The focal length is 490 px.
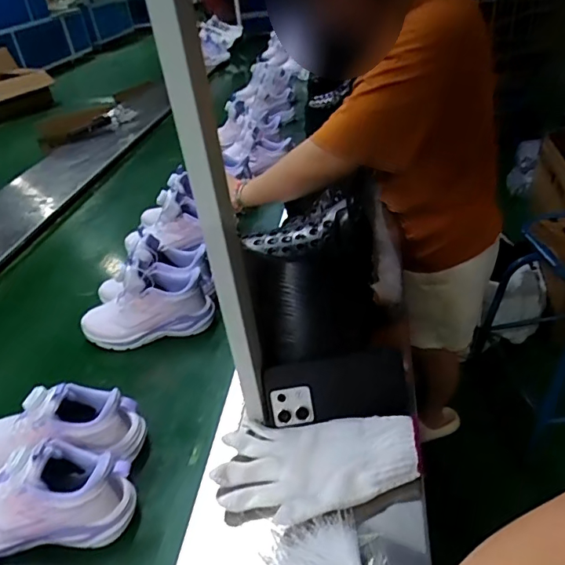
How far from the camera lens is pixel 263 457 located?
1.721ft

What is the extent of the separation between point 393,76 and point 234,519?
0.60 meters

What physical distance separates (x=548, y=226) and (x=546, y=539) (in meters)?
1.08

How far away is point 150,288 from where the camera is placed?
73.6cm

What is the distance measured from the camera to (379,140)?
807 mm

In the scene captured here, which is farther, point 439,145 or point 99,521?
point 439,145

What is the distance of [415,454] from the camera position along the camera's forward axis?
48.7cm

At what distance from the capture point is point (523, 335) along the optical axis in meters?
1.51

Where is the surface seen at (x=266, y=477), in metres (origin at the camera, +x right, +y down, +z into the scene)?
(-0.017, 0.205, 0.510)

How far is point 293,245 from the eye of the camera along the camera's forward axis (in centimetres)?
54.8

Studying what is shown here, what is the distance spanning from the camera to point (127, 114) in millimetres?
1748

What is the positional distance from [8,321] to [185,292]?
0.35 metres

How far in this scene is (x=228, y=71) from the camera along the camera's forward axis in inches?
107.86

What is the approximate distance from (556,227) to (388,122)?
26.94 inches

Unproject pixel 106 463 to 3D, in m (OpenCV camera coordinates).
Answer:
(-0.175, 0.180, 0.482)

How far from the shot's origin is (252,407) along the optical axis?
57.0 centimetres

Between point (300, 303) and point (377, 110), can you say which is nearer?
point (300, 303)

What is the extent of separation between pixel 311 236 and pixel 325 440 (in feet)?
0.74

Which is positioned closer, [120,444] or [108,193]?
[120,444]

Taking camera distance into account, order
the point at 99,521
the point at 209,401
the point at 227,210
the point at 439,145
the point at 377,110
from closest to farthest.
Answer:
the point at 227,210 < the point at 99,521 < the point at 209,401 < the point at 377,110 < the point at 439,145

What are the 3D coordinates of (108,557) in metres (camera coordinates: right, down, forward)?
(-0.179, 0.283, 0.497)

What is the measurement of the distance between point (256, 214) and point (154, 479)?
663mm

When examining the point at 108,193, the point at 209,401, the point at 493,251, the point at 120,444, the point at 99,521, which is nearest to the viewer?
the point at 99,521
